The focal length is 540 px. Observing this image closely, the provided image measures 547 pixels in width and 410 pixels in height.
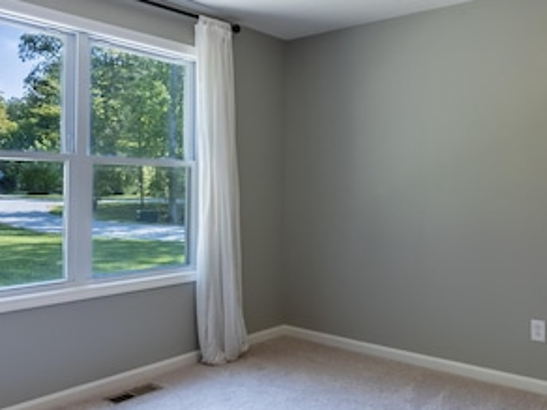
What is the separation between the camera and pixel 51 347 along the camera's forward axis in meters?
3.08

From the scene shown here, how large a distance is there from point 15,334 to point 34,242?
0.51m

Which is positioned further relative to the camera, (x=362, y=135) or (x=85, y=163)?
(x=362, y=135)

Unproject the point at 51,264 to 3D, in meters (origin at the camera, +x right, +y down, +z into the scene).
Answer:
(-1.30, 0.35, 3.18)

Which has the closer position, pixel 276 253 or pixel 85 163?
pixel 85 163

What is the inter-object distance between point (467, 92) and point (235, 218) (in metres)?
1.84

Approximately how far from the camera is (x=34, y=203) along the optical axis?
121 inches

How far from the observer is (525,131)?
331 cm

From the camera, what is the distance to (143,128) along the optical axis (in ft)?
11.9

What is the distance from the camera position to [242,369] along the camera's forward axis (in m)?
3.69

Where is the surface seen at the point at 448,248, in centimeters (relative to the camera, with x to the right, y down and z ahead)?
(120, 30, 364)

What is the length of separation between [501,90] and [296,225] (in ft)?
6.20

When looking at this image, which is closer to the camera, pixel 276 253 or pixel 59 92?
pixel 59 92

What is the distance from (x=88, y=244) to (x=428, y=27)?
2.68 meters

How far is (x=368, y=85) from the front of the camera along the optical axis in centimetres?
402

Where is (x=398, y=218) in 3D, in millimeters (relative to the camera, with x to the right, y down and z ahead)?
(911, 96, 3880)

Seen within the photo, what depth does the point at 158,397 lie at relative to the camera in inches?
127

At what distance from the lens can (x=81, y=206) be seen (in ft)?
10.7

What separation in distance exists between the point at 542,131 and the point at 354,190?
1379 millimetres

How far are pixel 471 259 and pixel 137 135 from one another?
7.78ft

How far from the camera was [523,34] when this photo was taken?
3292 millimetres
